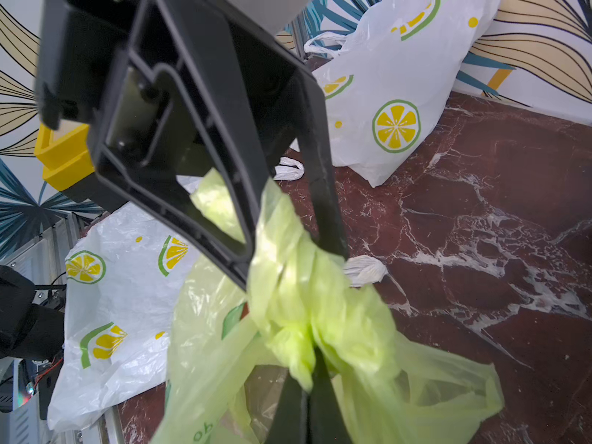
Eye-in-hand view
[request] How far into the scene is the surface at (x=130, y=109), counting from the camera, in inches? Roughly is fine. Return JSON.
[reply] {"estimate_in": 3}
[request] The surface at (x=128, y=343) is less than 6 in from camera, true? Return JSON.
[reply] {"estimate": false}
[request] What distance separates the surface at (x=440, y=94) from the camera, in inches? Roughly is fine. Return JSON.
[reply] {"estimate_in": 13}
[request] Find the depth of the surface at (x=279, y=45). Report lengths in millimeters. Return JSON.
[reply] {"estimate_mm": 106}
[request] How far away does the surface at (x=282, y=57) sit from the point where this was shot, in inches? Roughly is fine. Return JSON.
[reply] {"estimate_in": 4}
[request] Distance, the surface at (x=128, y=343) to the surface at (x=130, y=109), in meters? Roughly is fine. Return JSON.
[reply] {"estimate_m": 0.32}
